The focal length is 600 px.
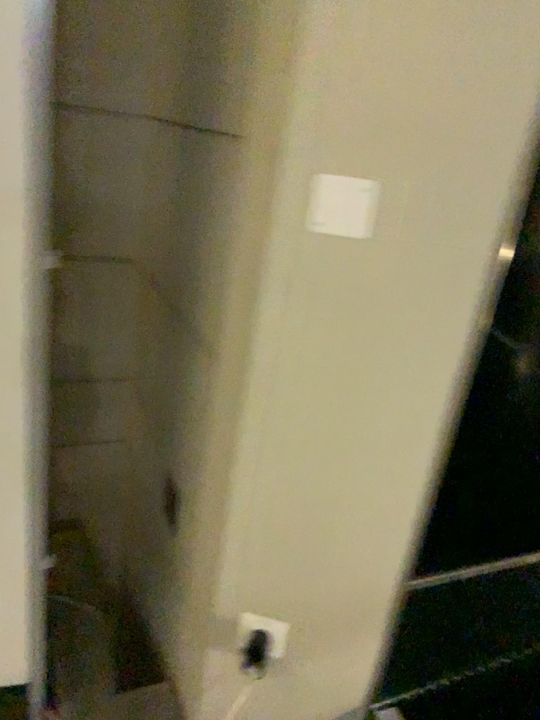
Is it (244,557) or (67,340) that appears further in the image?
(67,340)

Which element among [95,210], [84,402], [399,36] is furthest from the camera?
[84,402]

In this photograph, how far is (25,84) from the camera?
934 mm

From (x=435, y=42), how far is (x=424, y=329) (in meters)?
0.41

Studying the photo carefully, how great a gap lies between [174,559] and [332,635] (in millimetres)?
346

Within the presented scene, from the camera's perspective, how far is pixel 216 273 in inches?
40.2

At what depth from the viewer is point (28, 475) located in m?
1.13

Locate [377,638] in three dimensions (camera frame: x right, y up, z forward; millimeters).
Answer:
(220, -583, 1211)

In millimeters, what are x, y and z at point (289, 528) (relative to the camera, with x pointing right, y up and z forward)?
(38, -322, 1085)

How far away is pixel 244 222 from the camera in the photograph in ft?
3.23

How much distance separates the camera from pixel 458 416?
105 cm

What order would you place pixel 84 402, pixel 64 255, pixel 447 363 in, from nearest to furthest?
pixel 447 363 < pixel 64 255 < pixel 84 402

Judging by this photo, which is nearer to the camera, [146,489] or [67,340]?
[67,340]

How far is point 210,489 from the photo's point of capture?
42.3 inches

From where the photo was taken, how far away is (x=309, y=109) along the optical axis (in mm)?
858

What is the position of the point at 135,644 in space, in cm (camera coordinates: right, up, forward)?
(-33, -73, 149)

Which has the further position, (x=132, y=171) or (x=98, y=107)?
(x=132, y=171)

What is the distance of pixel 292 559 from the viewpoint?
3.63ft

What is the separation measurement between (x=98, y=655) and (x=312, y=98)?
4.34ft

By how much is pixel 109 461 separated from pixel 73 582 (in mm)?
365

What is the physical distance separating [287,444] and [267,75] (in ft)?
1.98

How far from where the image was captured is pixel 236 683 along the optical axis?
118 centimetres

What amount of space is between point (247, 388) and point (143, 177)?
0.69m
